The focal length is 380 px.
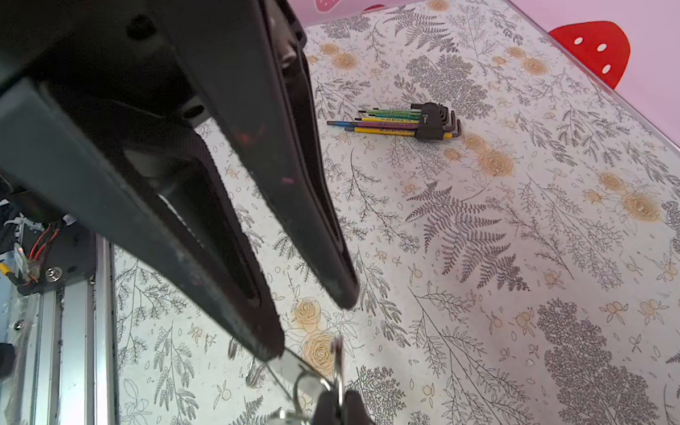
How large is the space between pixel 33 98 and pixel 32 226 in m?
0.442

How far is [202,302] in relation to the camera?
93 millimetres

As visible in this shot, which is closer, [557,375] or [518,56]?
[557,375]

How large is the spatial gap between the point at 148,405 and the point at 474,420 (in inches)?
11.26

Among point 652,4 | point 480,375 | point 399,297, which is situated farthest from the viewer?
point 652,4

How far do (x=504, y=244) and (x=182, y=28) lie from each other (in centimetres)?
42.3

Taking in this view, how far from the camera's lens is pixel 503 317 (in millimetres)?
387

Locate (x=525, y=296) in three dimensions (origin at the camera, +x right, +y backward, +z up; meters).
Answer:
(0.193, -0.400, -0.080)

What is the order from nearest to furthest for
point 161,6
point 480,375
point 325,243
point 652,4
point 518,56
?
1. point 161,6
2. point 325,243
3. point 480,375
4. point 652,4
5. point 518,56

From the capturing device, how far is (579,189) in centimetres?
47.3

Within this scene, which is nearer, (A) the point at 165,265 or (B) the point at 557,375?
(A) the point at 165,265

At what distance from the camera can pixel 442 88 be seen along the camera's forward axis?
1.879 ft

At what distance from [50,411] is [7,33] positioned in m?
0.381

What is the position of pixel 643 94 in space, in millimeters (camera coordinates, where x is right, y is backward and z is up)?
(452, -560, 164)

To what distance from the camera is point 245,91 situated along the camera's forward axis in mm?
78

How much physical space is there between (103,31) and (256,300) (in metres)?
0.071

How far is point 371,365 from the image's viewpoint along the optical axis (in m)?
0.363

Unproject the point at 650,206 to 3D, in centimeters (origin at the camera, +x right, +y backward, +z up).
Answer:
(37.5, -46.0, 0.8)

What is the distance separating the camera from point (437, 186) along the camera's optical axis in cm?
47.4

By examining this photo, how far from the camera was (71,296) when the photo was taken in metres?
0.397

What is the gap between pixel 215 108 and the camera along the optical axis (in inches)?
3.10

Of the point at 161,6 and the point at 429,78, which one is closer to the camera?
the point at 161,6

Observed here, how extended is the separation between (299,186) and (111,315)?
15.55 inches
